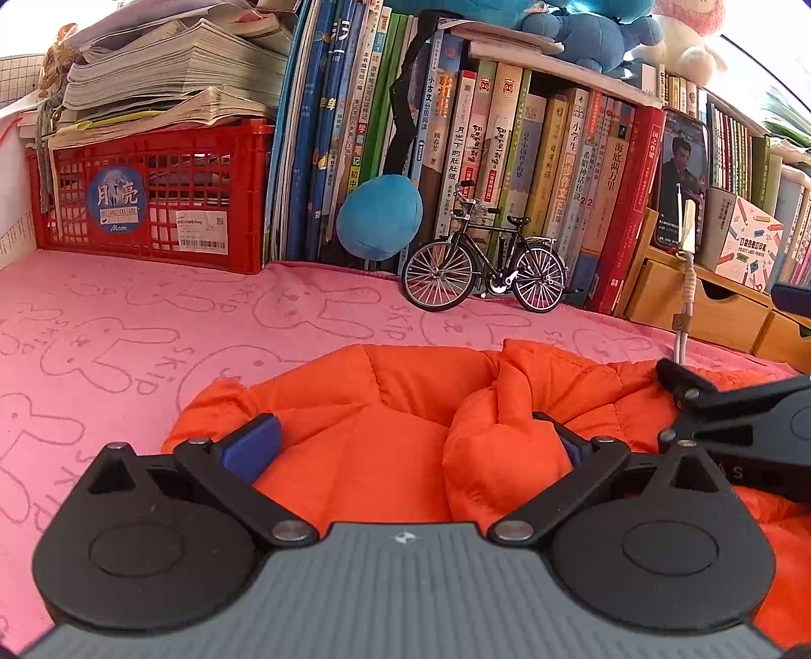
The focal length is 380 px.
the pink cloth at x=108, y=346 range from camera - 20 cm
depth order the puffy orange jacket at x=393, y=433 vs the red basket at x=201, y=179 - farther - The red basket
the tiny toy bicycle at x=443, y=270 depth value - 32 cm
